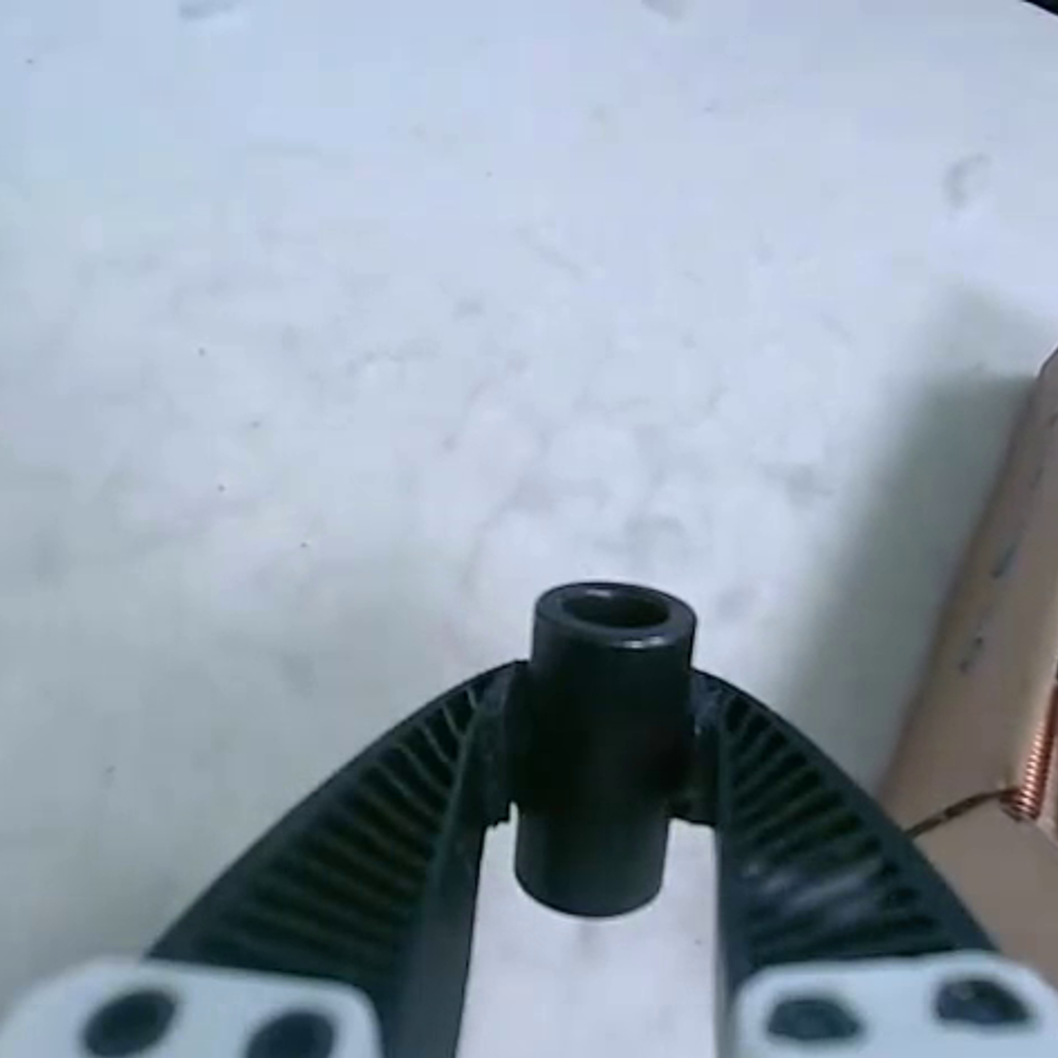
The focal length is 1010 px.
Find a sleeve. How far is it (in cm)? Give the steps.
Location: (606, 774)
Endpoints: (587, 914), (623, 582)
Size in pixels = √((623 − 587)² + (914 − 582)²) = 334 px
Real size ≈ 4.2 cm
Depth = focal length × real size / size in pixels = 1010 × 4.2 / 334 = 12.7 cm
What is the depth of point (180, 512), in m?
0.20
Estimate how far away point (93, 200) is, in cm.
23.4
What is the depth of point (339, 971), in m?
0.08
